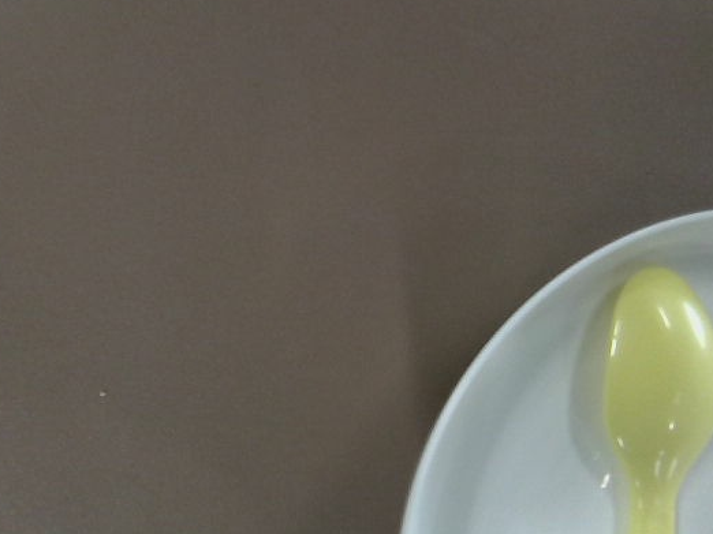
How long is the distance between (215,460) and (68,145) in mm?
98

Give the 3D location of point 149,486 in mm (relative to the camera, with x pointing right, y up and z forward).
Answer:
(-59, -63, 181)

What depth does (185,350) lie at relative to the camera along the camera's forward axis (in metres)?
0.180

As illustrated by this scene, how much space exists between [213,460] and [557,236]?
0.389 ft

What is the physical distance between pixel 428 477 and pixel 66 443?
0.334 feet

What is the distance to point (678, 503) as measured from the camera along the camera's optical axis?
7.18 inches

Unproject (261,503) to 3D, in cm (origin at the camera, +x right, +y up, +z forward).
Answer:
(-2.7, -6.8, 18.3)

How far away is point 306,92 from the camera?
0.588 ft

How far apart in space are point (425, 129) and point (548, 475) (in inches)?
4.07

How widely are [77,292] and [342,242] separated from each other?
0.249 feet

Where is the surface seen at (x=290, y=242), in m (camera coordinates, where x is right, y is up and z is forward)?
(-0.019, 0.007, 0.181)

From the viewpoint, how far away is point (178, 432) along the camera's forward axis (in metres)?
0.180

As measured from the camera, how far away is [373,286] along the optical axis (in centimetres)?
18.3

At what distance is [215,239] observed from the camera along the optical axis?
179 millimetres

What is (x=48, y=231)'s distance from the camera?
0.176 metres

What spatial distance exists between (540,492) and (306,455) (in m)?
0.066

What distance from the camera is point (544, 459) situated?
0.176 m

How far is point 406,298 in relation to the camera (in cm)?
18.3
